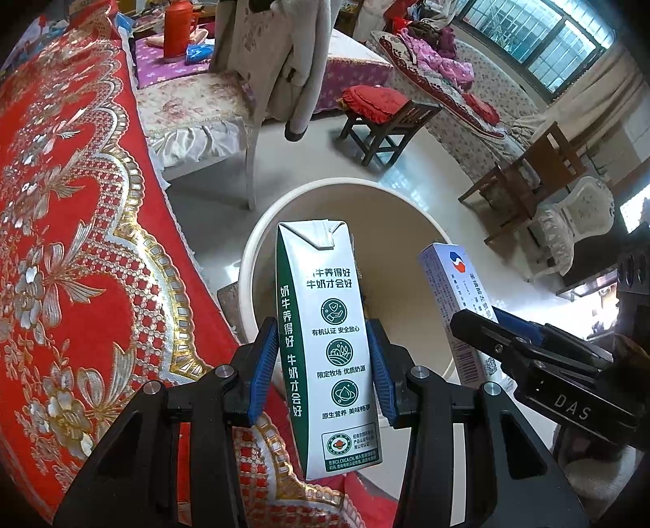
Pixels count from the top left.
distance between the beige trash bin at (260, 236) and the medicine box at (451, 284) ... 0.160 m.
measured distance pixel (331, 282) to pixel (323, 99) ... 1.534 m.
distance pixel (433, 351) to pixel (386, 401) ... 0.256 m.
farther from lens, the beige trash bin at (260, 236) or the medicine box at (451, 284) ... The beige trash bin.
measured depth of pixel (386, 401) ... 0.075 m.
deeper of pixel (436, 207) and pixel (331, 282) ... Pixel (436, 207).
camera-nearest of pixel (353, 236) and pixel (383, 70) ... Pixel (353, 236).
